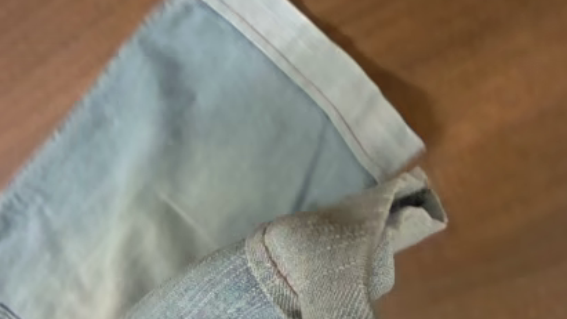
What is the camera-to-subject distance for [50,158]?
36.3cm

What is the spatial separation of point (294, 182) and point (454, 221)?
10.0 cm

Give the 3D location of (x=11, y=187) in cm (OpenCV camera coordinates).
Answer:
(-21.3, 2.2, 37.9)

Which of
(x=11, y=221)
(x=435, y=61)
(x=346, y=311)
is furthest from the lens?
(x=11, y=221)

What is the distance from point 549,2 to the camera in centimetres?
22.5

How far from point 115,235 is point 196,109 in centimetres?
11.2

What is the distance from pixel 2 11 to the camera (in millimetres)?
383

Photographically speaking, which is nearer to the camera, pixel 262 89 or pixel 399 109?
pixel 399 109

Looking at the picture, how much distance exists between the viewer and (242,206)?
0.975 ft

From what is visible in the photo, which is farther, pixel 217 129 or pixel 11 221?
pixel 11 221

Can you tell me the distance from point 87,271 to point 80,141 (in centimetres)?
9.7

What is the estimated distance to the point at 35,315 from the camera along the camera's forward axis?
36.9 cm

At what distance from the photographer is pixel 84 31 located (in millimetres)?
350

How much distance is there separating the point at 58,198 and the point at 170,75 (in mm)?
133

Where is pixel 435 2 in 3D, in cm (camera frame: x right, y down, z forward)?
(8.7, -9.0, 24.9)

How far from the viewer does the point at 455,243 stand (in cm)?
24.3

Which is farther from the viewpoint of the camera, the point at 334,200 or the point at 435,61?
the point at 334,200

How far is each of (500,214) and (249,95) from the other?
0.169 metres

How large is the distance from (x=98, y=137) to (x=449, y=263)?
26.0 centimetres

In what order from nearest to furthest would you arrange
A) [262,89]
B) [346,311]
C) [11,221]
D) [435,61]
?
[346,311], [435,61], [262,89], [11,221]

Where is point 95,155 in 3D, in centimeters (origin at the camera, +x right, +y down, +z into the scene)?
(-13.6, -0.3, 34.6)

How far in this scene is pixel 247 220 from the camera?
29.5cm

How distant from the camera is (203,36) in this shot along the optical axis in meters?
0.310
